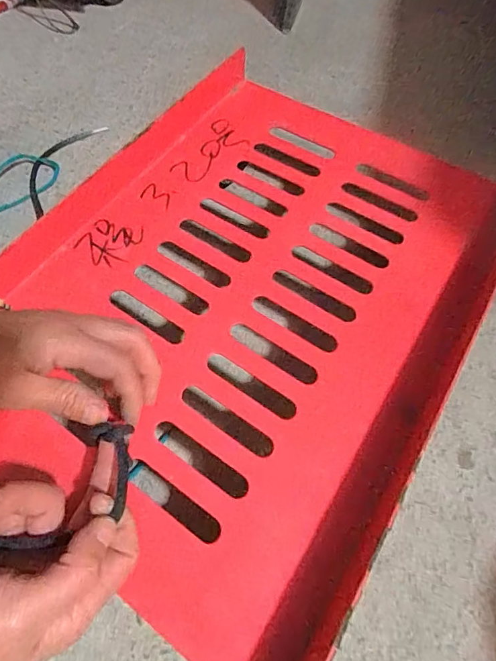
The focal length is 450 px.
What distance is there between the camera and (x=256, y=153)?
1.402 feet

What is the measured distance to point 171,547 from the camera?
275mm

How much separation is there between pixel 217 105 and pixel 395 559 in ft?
1.413

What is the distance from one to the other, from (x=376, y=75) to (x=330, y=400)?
0.492 m

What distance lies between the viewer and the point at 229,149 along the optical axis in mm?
428

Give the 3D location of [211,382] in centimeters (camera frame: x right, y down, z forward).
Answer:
(-2.7, 3.5, 31.9)

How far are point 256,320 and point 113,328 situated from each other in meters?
0.116

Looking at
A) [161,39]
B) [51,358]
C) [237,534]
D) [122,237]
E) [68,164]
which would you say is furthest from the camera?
[161,39]

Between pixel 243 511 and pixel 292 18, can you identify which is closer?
pixel 243 511

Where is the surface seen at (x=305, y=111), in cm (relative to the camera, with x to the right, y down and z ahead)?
(5.8, -22.8, 45.4)

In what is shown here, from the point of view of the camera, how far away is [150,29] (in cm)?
63.6

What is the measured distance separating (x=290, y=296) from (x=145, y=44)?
515 millimetres

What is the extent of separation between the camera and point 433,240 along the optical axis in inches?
15.28

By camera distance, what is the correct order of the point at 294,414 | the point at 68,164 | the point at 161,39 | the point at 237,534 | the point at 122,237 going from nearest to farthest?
the point at 237,534
the point at 294,414
the point at 122,237
the point at 68,164
the point at 161,39

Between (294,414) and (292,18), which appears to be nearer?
(294,414)

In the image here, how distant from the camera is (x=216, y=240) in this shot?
1.234 ft

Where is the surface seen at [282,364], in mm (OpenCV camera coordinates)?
(23, 23, 332)

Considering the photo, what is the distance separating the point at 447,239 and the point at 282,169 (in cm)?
15.7

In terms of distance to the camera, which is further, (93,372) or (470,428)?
(470,428)

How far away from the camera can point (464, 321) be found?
1.058 feet

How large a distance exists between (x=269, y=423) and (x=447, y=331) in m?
0.138

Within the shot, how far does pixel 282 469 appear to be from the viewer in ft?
0.976

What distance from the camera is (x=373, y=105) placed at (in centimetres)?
60.0
